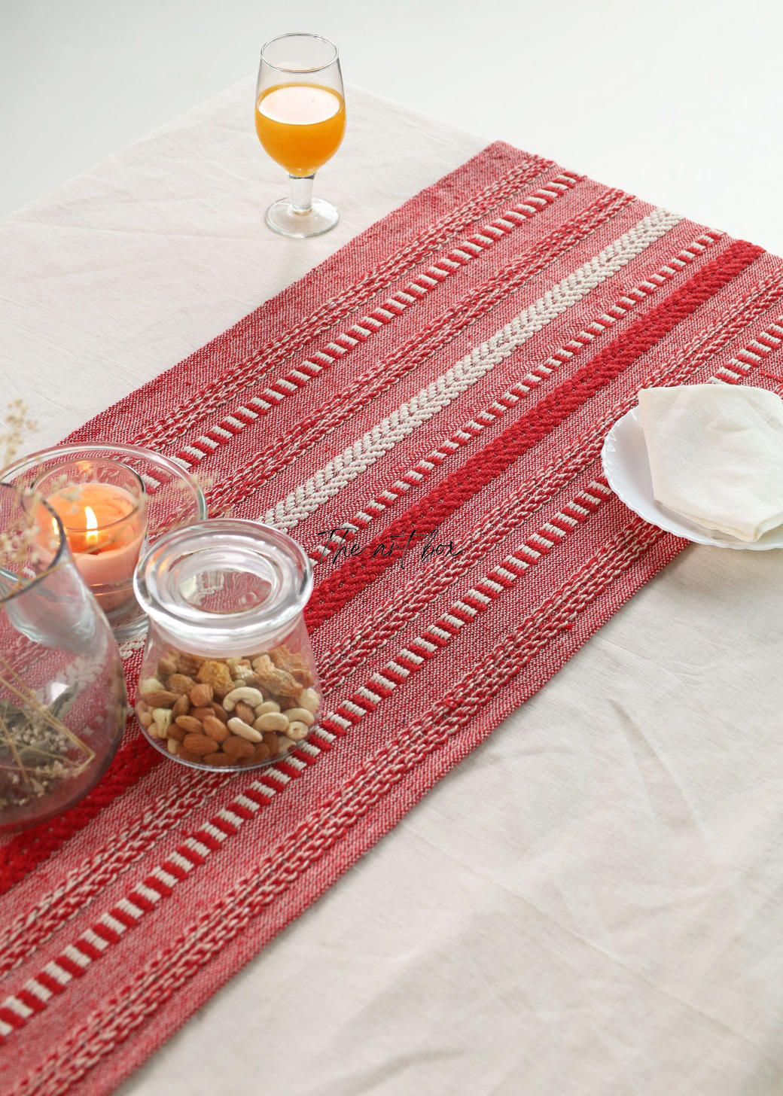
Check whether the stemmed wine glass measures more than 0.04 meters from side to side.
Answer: Yes
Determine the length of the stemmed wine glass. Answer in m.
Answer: 0.14 meters
